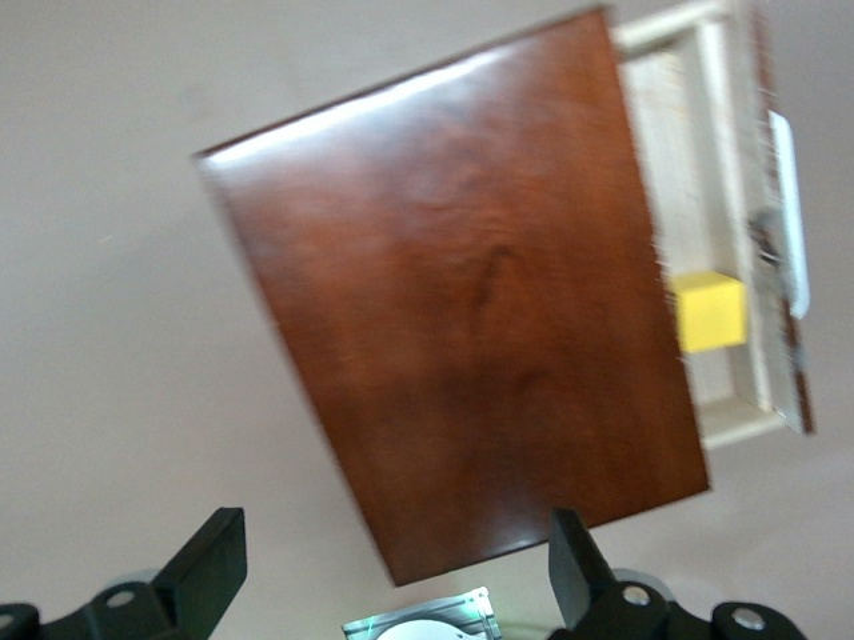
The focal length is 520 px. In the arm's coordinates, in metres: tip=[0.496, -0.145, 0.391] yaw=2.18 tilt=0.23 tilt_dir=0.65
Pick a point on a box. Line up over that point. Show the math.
Box: pixel (467, 322)
Spot straight below the gripper: (412, 332)
Error right in the picture ≈ 0.036 m
Error up in the picture ≈ 0.006 m
Picture right, in the arm's axes = (cos(yaw), sin(yaw)) = (cos(2.18), sin(2.18)) = (-0.572, 0.820)
Picture up, in the arm's axes = (-sin(yaw), cos(yaw)) = (-0.820, -0.572)
Move = error right × picture right + error up × picture up = 0.036 × (-0.572, 0.820) + 0.006 × (-0.820, -0.572) = (-0.026, 0.026) m
Target = tip + move = (0.496, -0.145) + (-0.026, 0.026) = (0.470, -0.119) m
Distance to move = √((-0.026)² + 0.026²) = 0.037 m
Lined up before the move (within 0.02 m)? 0.037 ≥ 0.02, so no
